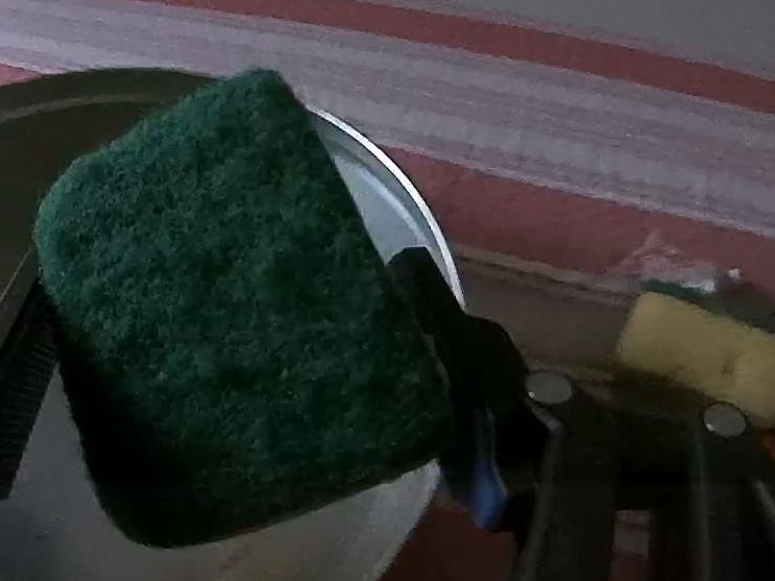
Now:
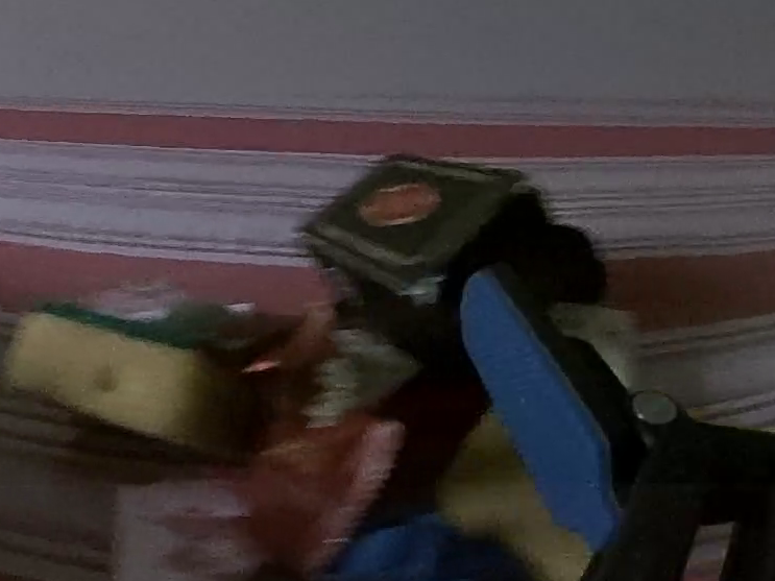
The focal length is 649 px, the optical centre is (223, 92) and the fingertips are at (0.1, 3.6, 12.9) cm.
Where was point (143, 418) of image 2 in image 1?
[756, 401]
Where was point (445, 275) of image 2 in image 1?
out of view
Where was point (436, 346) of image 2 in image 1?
out of view
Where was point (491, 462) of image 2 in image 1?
out of view
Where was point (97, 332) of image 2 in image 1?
[715, 317]
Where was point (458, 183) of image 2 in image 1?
out of view
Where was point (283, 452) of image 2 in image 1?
out of view
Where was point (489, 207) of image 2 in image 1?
out of view
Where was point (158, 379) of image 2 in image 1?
[771, 367]
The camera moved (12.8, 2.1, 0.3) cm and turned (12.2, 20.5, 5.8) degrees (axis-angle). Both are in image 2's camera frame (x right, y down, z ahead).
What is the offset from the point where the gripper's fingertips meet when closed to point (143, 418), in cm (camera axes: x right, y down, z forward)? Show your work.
Same point in image 1: (756, 401)
Lens distortion: too large to triangulate
Estimated depth ≈ 14.3 cm
Right of the camera ≈ -1.9 cm
Down from the camera ≈ 7.9 cm
From the fingertips = (right, down, depth) - fingertips = (-1.9, 7.9, 14.3) - (0.1, 3.6, 12.9) = (-2.0, 4.3, 1.4) cm
Would closing now pinch that exact spot? no
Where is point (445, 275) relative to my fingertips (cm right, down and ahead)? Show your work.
Same point in image 1: out of view, so can't triangulate
Estimated depth ≈ 16.8 cm
Right of the camera ≈ 6.2 cm
Down from the camera ≈ 5.1 cm
From the fingertips = (right, down, depth) - fingertips = (6.2, 5.1, 16.8) - (0.1, 3.6, 12.9) = (6.1, 1.5, 3.9) cm
Would closing now pinch that exact spot? no
